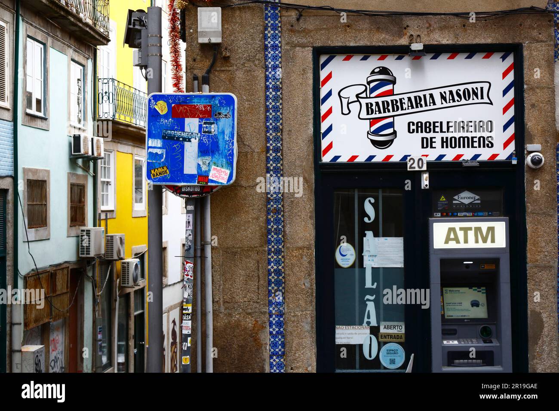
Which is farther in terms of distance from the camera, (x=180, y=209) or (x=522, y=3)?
(x=180, y=209)

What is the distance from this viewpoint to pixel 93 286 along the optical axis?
16391 millimetres

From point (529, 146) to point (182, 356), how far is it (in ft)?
12.8

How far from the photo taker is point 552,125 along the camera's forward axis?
18.8 feet

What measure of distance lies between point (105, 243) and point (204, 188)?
11.5 m

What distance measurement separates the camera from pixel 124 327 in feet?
61.5

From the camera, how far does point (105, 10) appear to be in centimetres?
1705

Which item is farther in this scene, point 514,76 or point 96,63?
point 96,63

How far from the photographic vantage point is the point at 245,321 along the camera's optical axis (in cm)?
567

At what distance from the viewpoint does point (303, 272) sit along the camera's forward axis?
5.70 m

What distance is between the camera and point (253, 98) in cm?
575

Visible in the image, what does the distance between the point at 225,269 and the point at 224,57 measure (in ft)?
6.89

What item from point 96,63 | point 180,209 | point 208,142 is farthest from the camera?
point 180,209

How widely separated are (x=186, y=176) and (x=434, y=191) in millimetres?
2455

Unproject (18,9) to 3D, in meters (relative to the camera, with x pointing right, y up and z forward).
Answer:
(-5.64, 4.25, 12.51)

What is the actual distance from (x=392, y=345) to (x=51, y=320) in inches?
404

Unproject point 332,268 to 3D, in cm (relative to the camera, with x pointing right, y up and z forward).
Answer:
(53, -63, 579)

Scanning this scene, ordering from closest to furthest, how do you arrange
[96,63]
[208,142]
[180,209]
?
1. [208,142]
2. [96,63]
3. [180,209]

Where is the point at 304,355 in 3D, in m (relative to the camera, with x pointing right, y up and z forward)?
(0.24, -1.48, 5.68)

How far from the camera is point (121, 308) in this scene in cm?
1864

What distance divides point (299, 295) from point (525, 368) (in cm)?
230

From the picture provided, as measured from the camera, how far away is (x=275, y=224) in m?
5.73
